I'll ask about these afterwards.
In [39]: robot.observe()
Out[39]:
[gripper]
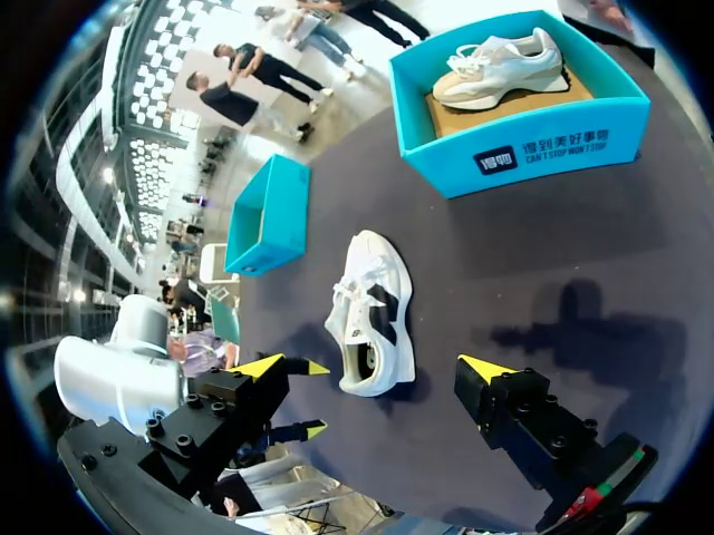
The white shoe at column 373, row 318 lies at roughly 13.6in from the camera.
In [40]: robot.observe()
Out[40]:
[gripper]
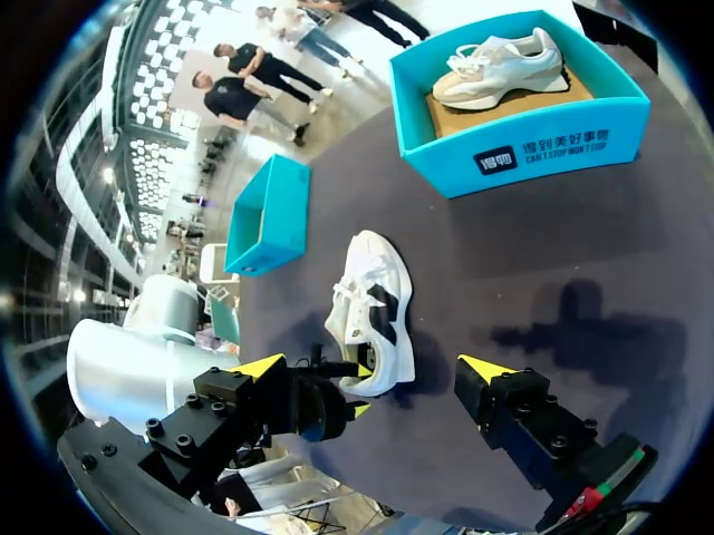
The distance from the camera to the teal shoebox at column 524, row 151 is 8.8in.
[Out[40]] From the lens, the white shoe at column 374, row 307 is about 13.9in away.
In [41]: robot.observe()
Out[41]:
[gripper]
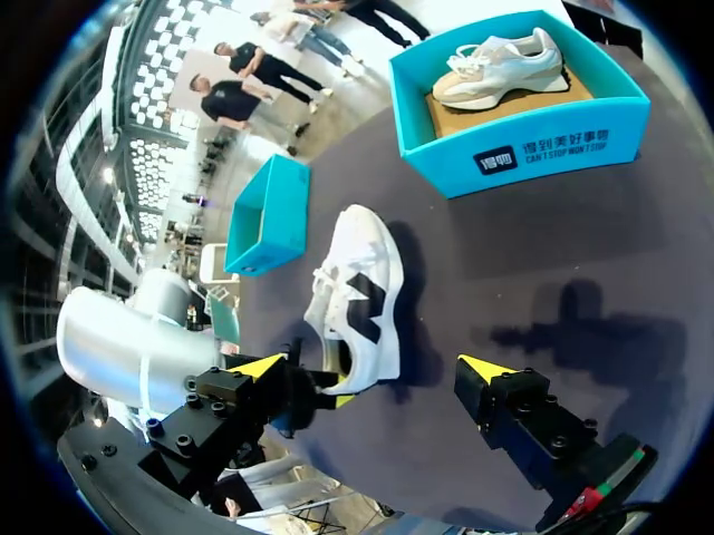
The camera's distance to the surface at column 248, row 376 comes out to 3.0in.
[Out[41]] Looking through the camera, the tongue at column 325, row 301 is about 12.5in away.
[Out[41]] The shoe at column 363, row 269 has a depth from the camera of 12.7in.
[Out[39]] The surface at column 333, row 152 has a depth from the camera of 24.7in.
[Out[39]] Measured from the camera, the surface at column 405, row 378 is 14.2in away.
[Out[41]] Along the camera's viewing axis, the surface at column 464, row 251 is 13.7in out.
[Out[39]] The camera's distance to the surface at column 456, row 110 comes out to 14.4in.
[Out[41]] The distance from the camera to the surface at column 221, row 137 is 191.0in.
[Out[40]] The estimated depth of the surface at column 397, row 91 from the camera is 12.0in.
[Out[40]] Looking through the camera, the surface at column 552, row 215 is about 10.1in away.
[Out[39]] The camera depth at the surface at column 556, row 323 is 9.5in.
